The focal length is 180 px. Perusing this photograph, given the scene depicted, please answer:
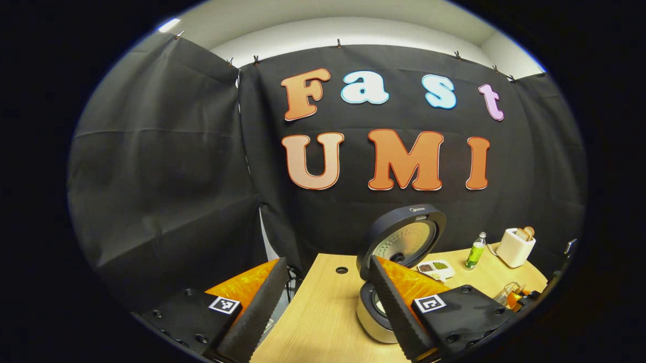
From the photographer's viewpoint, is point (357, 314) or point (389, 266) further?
point (357, 314)

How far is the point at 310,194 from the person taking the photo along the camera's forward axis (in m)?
0.934

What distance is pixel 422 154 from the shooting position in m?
0.708

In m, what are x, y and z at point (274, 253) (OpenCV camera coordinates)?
(-0.339, 0.570, 1.085)

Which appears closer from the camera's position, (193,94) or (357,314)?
(357,314)

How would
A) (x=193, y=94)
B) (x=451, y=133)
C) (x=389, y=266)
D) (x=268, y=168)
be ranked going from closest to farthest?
(x=389, y=266) → (x=193, y=94) → (x=451, y=133) → (x=268, y=168)

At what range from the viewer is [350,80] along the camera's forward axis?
0.746 m

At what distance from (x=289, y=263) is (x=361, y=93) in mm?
1305

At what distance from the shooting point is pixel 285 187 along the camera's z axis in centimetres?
101.0

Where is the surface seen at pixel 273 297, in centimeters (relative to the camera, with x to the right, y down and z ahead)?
(-3.7, 9.6, 9.7)

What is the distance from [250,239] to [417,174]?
96.5cm

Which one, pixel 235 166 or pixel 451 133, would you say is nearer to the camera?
pixel 451 133

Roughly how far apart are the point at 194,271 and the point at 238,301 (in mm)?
689

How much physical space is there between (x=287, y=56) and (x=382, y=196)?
108.8 cm

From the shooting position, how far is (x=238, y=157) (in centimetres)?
88.9

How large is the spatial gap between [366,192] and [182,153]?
2.793ft

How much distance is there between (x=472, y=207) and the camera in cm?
66.3

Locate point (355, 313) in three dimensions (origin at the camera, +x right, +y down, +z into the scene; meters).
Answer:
(0.106, 0.502, 0.414)

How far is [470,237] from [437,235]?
65.7 centimetres

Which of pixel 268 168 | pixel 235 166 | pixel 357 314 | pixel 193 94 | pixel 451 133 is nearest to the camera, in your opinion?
pixel 357 314

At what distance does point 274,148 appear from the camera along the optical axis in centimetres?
96.5

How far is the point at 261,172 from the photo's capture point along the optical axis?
3.202 feet

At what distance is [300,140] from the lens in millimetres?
870
